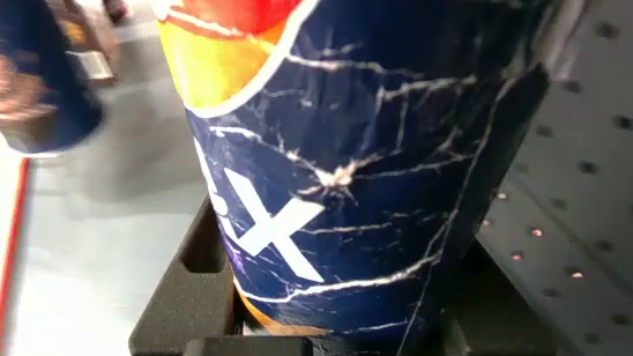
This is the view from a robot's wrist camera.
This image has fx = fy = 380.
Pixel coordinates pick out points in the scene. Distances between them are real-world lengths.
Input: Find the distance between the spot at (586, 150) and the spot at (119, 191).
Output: 29.2 centimeters
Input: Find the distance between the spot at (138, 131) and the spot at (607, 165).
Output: 32.4 centimeters
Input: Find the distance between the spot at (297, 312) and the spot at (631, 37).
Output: 15.8 centimeters
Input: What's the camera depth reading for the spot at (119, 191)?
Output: 28.0 centimeters
